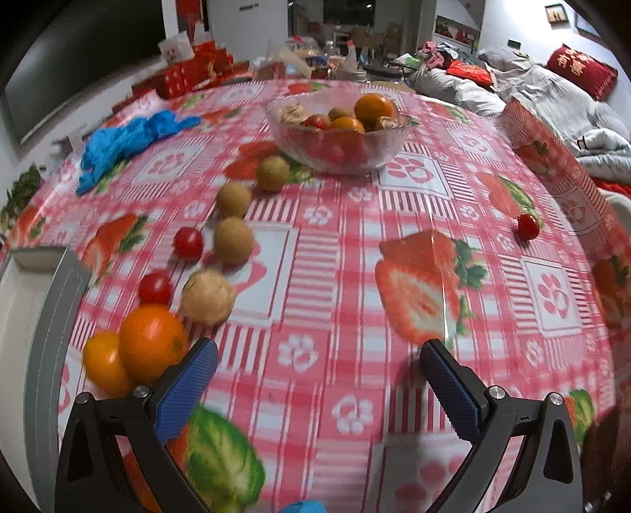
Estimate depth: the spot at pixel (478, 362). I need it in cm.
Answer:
11 cm
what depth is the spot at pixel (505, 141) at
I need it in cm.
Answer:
29 cm
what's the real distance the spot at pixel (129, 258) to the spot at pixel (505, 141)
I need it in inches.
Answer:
21 in
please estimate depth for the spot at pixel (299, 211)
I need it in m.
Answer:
0.17 m
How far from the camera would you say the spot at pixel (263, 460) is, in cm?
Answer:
8 cm
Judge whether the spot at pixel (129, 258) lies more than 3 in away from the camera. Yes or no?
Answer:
Yes
